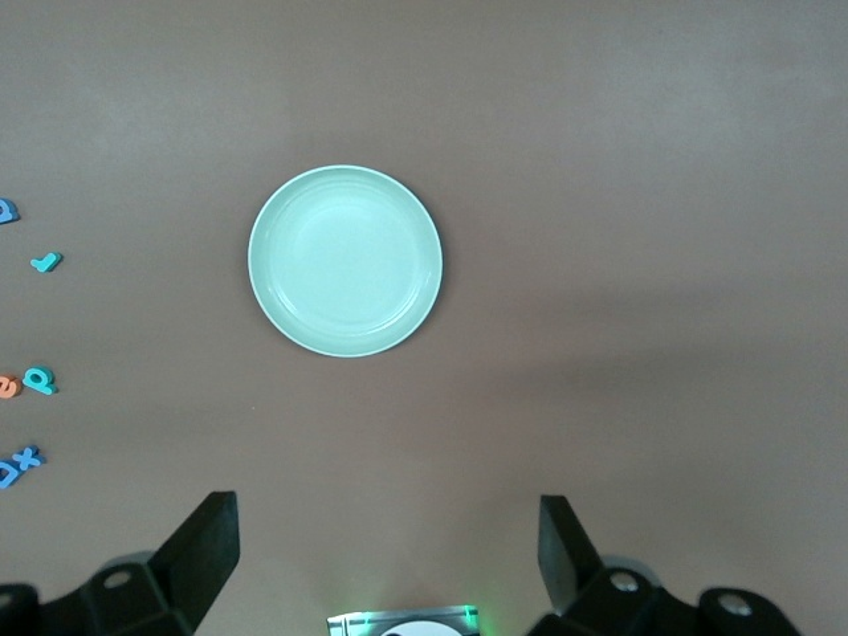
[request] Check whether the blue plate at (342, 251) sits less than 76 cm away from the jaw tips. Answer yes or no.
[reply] Yes
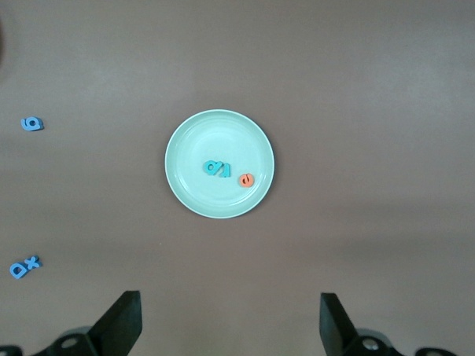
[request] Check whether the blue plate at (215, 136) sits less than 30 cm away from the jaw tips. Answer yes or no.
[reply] No
